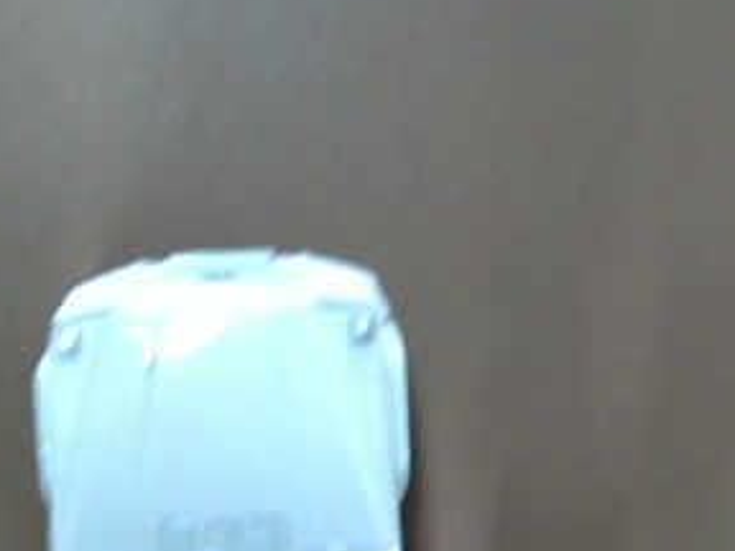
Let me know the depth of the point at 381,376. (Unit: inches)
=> Close to 5.4in.
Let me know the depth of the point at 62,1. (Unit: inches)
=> Close to 6.2in.
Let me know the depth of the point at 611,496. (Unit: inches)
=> Close to 6.3in.
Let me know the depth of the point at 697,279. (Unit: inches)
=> Close to 6.4in.
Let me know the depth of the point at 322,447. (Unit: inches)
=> Close to 5.2in.
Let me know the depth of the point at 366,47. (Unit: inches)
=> Close to 6.3in.
